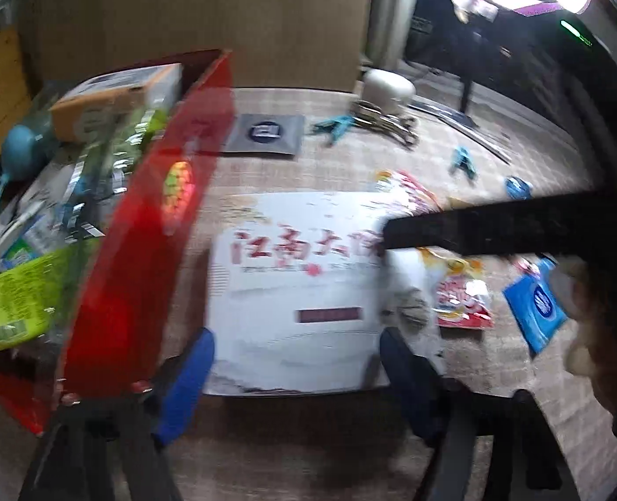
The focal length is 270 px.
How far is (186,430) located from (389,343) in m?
0.124

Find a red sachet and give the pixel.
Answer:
[463,296]

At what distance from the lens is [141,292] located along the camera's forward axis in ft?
0.380

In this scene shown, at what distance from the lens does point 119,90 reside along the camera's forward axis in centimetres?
14.3

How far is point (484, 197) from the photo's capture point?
243 mm

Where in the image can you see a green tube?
(4, 303)

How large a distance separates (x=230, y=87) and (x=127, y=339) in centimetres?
23.9

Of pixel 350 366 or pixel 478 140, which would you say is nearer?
pixel 350 366

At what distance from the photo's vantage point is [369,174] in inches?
9.33

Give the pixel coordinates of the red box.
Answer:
[144, 241]

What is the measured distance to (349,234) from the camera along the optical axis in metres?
0.154

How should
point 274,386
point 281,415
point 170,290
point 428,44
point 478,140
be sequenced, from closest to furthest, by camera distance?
point 274,386, point 281,415, point 170,290, point 478,140, point 428,44

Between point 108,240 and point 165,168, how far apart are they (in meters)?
0.061

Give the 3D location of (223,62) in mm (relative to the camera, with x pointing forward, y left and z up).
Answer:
(180, 71, 161)

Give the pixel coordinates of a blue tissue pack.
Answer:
(533, 303)

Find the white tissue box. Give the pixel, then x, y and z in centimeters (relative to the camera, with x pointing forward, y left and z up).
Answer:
[298, 285], at (13.5, 0.5, -1.8)

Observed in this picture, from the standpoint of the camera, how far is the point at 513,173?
280 millimetres

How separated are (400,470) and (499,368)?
0.104m

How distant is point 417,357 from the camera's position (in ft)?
0.288

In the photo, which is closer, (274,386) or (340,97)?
(274,386)

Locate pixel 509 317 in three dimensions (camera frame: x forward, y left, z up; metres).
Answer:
(0.172, -0.166, -0.053)

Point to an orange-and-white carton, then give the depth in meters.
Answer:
(114, 96), 0.141 meters

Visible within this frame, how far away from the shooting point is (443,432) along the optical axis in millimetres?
54
